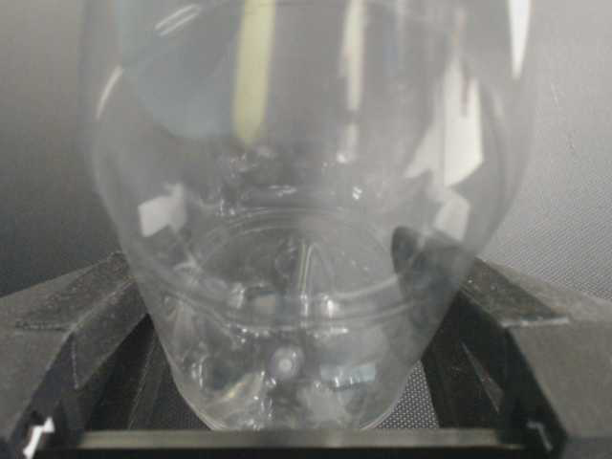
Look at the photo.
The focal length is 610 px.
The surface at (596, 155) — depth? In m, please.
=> 0.275
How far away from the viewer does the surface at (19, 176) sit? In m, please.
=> 0.247
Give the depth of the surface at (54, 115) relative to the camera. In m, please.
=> 0.265
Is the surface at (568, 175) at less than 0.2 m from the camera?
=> No.
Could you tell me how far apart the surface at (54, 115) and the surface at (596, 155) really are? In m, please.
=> 0.242
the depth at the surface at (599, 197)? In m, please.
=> 0.263
